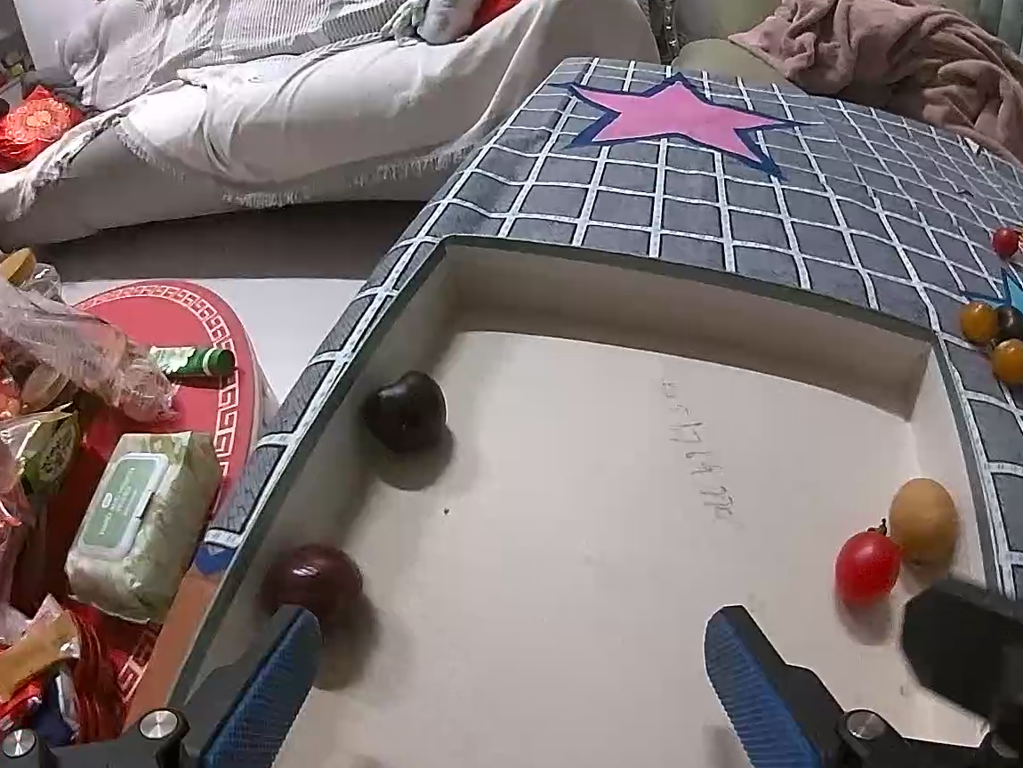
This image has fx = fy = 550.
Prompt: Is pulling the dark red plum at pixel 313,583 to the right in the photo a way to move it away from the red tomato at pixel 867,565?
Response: no

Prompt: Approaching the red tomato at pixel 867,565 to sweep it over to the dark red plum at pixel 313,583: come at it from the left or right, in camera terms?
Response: right

